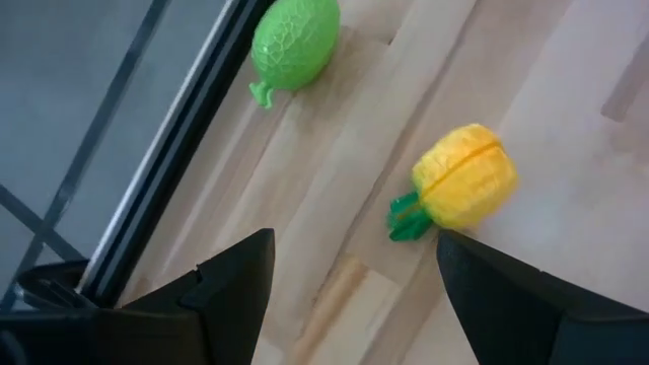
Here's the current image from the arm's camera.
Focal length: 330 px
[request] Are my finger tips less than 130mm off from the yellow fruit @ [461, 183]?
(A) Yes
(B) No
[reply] (A)
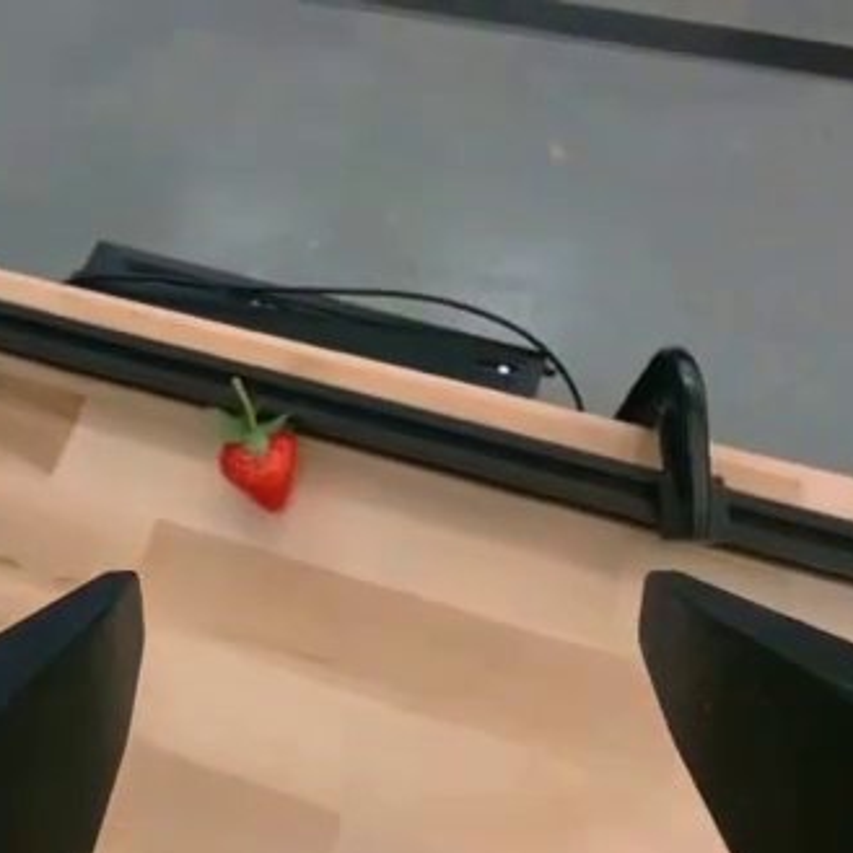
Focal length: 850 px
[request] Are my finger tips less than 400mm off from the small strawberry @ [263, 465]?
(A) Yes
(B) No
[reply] (A)
